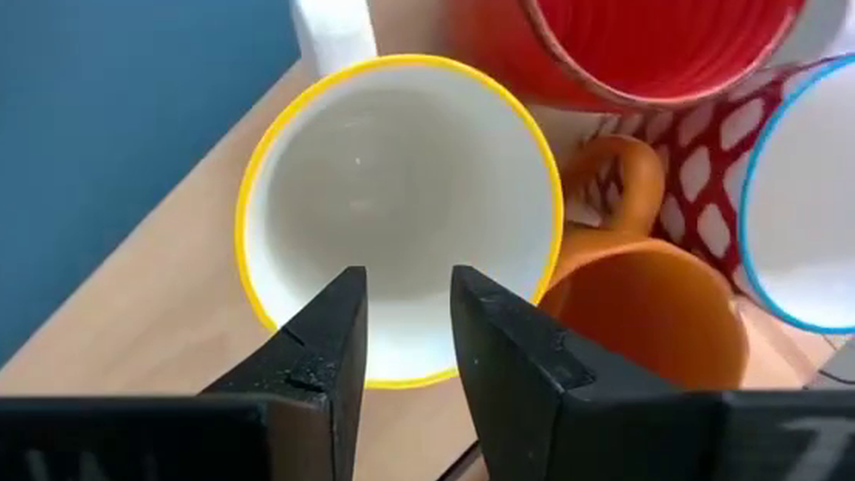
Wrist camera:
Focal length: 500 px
> Would moving the gripper leftward in the image take it from the red-patterned mug at pixel 795,186 toward the red mug at pixel 637,10?
Yes.
> If a vertical crop line were drawn between the red mug at pixel 637,10 and the red-patterned mug at pixel 795,186, which side, right or left, should you keep to retain the red-patterned mug at pixel 795,186?
Right.
> With a dark bar growing down from the image's top, would the red-patterned mug at pixel 795,186 stay uncovered longer than the orange mug at pixel 648,303?
No.
> Is less or more of the orange mug at pixel 648,303 found on the photo's right half than on its left half?
More.
